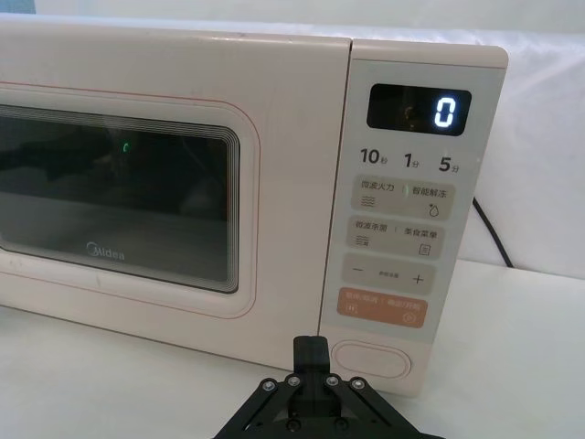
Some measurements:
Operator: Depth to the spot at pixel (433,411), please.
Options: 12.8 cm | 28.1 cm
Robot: 28.1 cm
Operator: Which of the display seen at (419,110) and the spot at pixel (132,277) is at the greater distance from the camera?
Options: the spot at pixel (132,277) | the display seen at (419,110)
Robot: the spot at pixel (132,277)
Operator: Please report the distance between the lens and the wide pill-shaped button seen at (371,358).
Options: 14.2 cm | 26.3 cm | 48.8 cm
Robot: 26.3 cm
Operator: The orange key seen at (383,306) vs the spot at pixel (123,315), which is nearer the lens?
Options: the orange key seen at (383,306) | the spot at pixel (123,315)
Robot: the orange key seen at (383,306)
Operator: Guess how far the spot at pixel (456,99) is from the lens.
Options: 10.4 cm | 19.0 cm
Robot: 19.0 cm
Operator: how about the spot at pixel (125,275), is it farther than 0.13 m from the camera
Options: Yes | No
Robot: Yes
